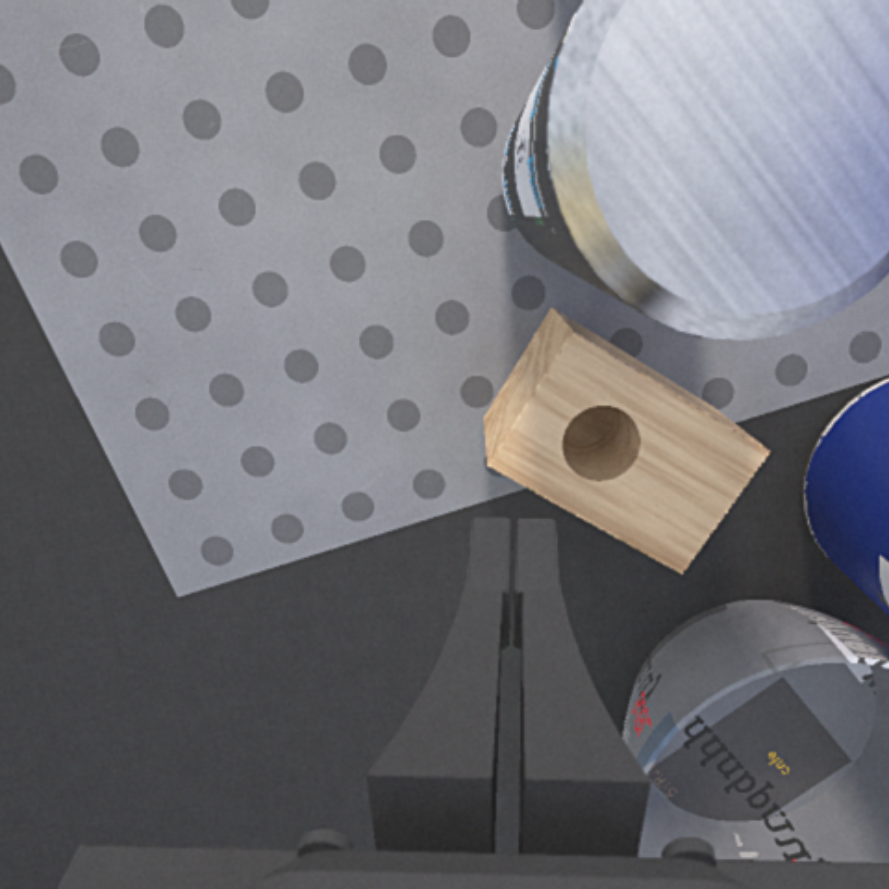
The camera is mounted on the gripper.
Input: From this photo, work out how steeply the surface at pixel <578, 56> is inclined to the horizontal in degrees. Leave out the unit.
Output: 45
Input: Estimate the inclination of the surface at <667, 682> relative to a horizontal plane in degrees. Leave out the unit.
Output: 79
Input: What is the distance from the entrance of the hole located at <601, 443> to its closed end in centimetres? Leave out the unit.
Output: 3.2
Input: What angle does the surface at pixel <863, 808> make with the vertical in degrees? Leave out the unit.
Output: 16
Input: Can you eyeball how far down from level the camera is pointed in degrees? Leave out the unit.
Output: 73
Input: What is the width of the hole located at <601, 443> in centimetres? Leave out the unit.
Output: 2.0
